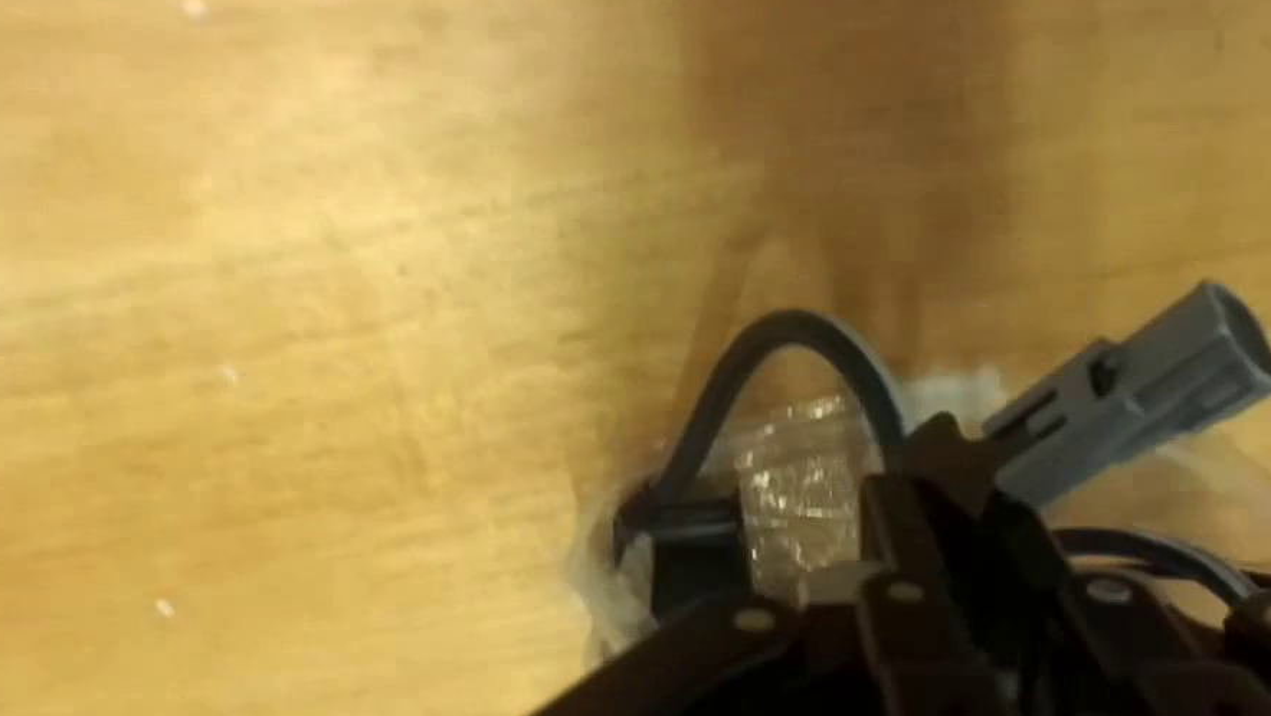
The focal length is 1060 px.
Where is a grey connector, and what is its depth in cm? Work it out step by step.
Pixel: (1145, 389)
Edges: (999, 470), (1260, 325)
Size in pixels = √((1260 − 999)² + (470 − 325)²) = 299 px
Real size ≈ 4.2 cm
Depth = focal length × real size ÷ size in pixels = 1060 × 4.2 ÷ 299 = 14.9 cm
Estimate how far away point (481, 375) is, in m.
0.293
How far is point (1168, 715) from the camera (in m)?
0.099
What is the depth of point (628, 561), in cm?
31.0
